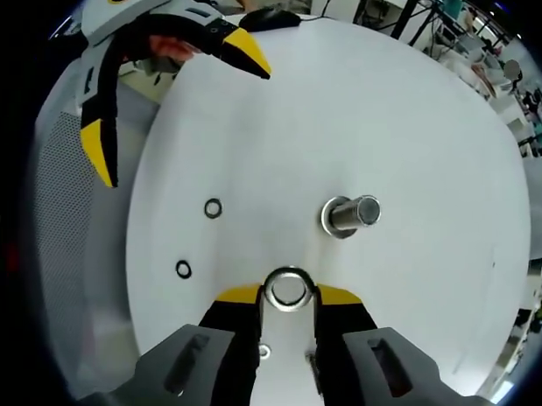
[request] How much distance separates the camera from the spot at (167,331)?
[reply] 5.8 in
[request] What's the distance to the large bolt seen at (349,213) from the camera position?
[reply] 4.2 in
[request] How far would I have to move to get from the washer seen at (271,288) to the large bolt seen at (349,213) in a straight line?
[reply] 2.9 in
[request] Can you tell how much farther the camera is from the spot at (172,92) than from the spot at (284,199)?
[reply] 1.3 in
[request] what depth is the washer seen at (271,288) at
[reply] 4.8 in
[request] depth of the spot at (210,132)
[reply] 7.2 in
